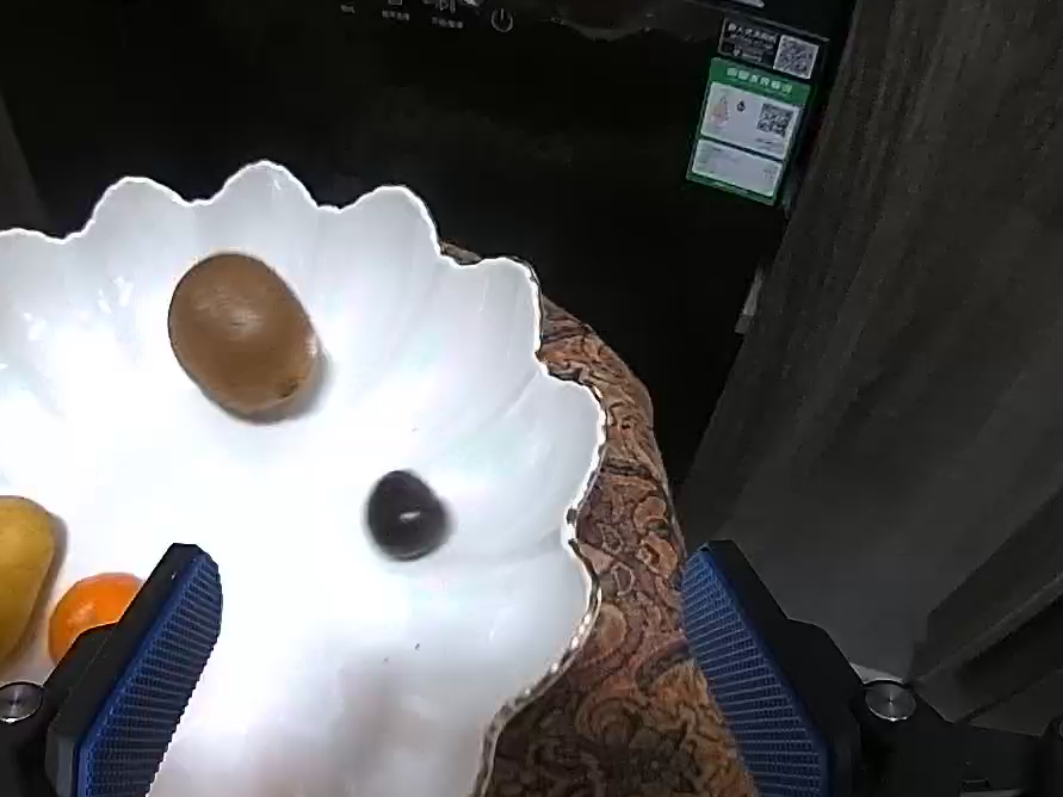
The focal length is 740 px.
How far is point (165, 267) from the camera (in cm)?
30.1
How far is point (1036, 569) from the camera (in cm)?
39.4
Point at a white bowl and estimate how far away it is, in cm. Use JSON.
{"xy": [363, 680], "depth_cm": 21.8}
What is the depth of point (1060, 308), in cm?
27.2
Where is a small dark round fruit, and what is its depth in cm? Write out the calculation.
Location: (409, 524)
Endpoints: (376, 483), (432, 551)
Size in the image = √((432 - 376)² + (551 - 483)²) = 88 px
Real size ≈ 3.0 cm
Depth = focal length × real size / size in the image = 740 × 3.0 / 88 = 25.2 cm
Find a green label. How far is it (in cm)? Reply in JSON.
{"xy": [753, 110], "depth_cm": 29.2}
